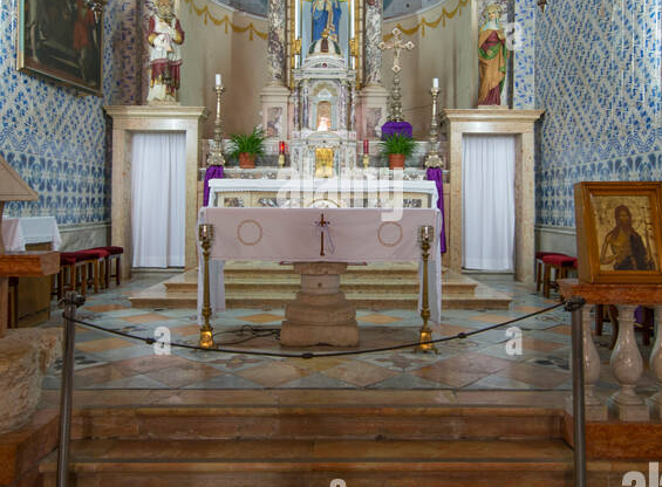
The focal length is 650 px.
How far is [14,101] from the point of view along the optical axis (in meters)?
7.00

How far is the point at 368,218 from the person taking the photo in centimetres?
519

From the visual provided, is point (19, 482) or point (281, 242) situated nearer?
point (19, 482)

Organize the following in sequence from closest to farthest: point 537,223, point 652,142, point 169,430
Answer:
point 169,430, point 652,142, point 537,223

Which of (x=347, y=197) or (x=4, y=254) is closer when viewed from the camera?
(x=4, y=254)

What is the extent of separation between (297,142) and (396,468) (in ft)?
26.5

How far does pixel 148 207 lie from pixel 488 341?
655 cm

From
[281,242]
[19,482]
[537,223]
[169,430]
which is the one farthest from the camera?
[537,223]

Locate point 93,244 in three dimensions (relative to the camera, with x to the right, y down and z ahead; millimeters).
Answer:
(-3447, 3, 9478)

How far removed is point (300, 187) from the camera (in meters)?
7.53

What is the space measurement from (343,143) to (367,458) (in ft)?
25.3

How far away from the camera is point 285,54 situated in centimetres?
1154

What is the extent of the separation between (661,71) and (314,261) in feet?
12.1

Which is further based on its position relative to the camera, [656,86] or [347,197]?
[347,197]

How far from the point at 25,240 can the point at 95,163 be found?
3193mm

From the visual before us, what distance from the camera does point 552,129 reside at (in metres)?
9.69

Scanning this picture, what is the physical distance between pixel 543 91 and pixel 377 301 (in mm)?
4948

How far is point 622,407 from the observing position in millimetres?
3409

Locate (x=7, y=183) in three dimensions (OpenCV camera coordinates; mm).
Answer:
(-1509, -283, 3056)

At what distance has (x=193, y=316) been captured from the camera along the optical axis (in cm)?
641

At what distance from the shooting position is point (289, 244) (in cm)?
518

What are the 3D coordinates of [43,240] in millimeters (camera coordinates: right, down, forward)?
(-3085, -36, 7035)

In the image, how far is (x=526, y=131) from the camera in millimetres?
10202
